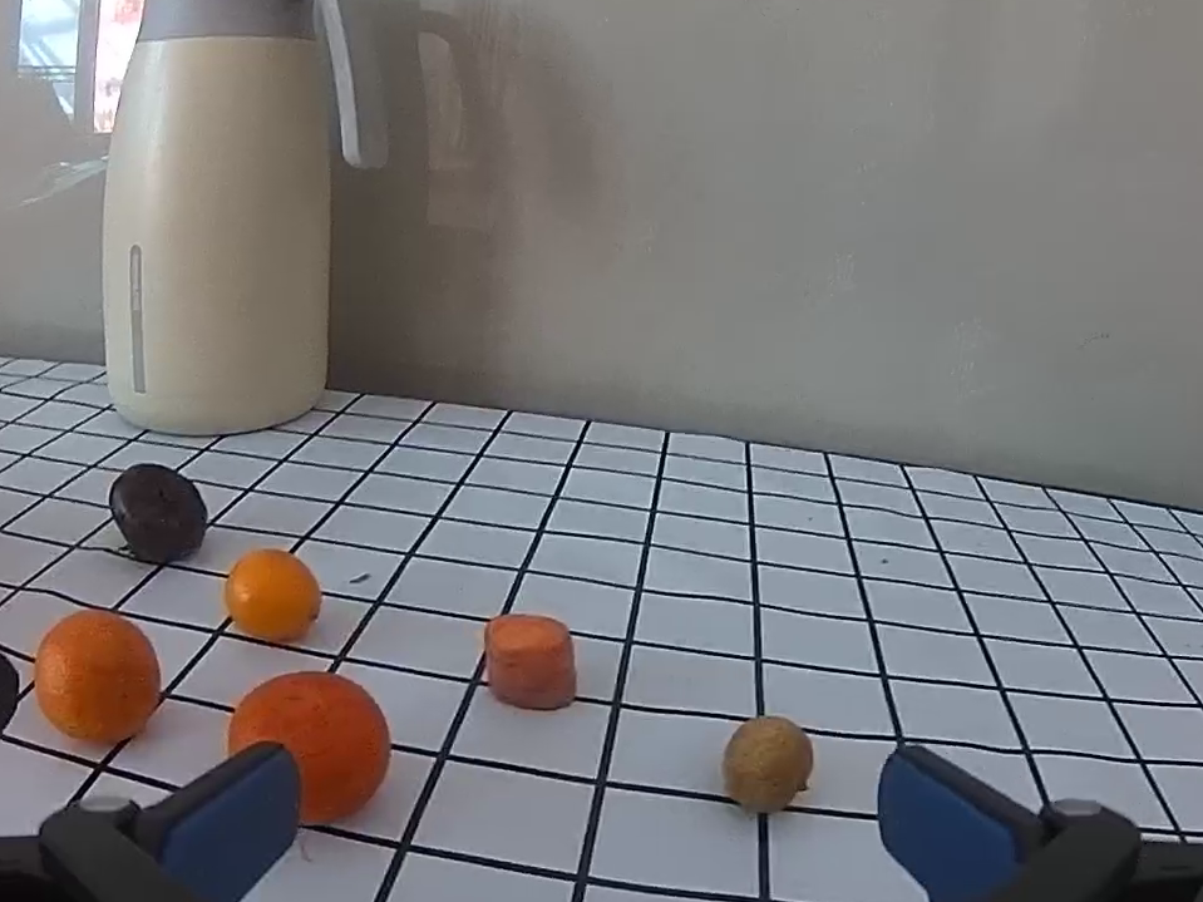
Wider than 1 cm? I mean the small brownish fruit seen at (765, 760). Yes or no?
Yes.

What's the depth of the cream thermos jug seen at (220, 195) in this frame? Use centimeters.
43.3 cm.

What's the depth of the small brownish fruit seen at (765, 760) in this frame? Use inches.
9.9 in.

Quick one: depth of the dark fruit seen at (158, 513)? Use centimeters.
34.5 cm.

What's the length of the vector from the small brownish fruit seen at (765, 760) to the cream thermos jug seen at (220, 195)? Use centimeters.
38.1 cm.

